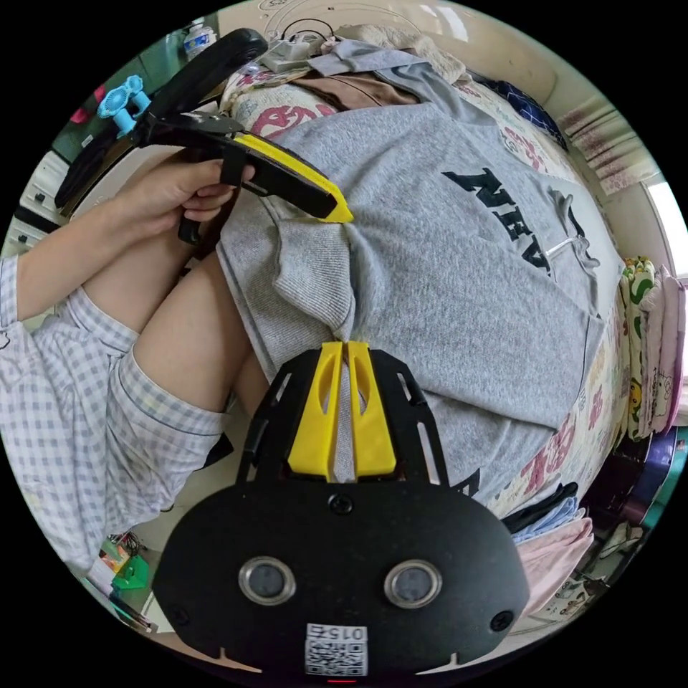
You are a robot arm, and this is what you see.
[request] is the surface at (373, 179) closer than 400 millimetres to the camera
[reply] yes
[request] Which is farther away in this picture, the surface at (245, 273) or the surface at (510, 382)?
[reply] the surface at (510, 382)
[request] Depth of the surface at (334, 313) from the viewer? No need to be exact.
[reply] 183 millimetres
[request] More than 80 millimetres between the camera and the surface at (383, 520)?
[reply] no
